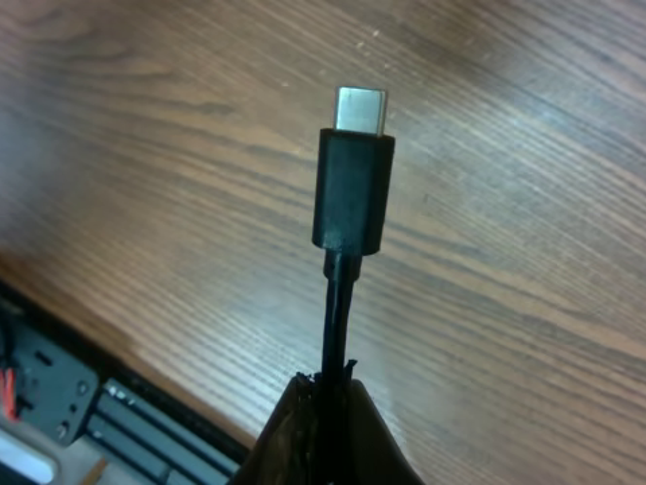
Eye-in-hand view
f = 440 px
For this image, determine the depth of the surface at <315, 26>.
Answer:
That's 26.3 cm.
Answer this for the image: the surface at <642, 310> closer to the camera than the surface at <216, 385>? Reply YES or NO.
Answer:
YES.
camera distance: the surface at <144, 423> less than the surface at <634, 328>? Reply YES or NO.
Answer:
NO.
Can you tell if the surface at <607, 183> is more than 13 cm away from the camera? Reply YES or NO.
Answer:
YES.
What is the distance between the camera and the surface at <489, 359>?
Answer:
The surface at <489, 359> sits about 26.7 cm away.
